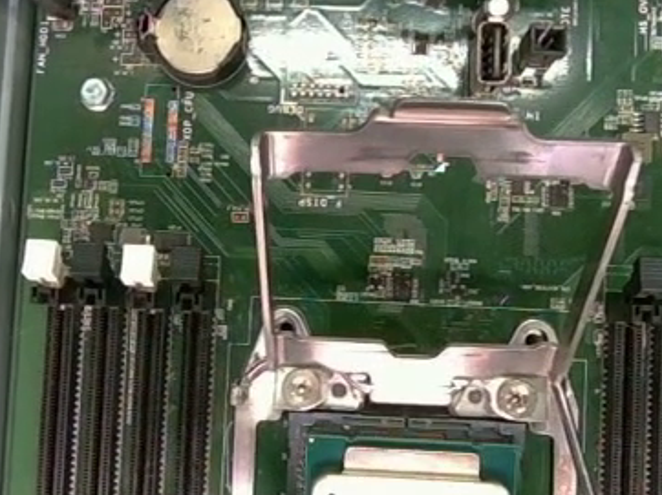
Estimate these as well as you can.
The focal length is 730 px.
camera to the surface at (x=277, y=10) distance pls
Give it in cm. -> Depth: 16.9 cm.
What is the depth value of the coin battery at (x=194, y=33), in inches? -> It's about 6.5 in away.
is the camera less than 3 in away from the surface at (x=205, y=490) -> no
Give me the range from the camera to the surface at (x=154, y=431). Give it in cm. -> Its depth is about 15.9 cm.
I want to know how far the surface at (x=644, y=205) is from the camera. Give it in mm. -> 163 mm or so.
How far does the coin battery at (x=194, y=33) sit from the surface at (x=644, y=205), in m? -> I get 0.109 m.
